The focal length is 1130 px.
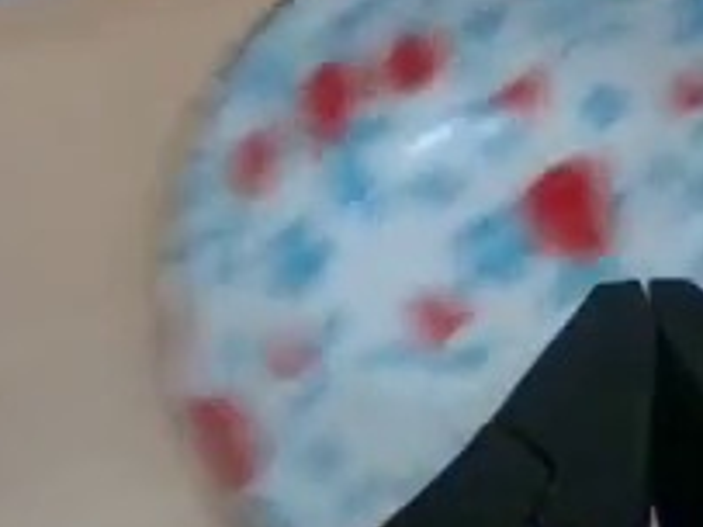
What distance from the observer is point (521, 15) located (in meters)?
0.20

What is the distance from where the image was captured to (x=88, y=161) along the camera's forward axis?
23.3cm

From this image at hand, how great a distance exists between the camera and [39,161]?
232 millimetres

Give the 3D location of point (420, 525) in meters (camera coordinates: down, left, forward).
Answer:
(0.014, -0.004, 0.064)

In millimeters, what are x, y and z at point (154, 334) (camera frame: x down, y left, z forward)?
(13, 36, 223)

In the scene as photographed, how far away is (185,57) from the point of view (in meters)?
0.24

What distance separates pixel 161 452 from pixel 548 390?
0.482 feet

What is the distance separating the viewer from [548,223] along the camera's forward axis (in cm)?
20.9

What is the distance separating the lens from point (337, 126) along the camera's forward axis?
203mm

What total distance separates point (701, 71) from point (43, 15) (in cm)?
13.5

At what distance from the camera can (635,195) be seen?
208mm

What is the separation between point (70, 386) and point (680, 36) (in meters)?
0.13

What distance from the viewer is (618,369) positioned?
0.08 metres

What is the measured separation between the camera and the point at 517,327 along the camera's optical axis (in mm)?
206

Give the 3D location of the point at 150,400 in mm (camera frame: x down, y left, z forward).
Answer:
(25, 36, 220)
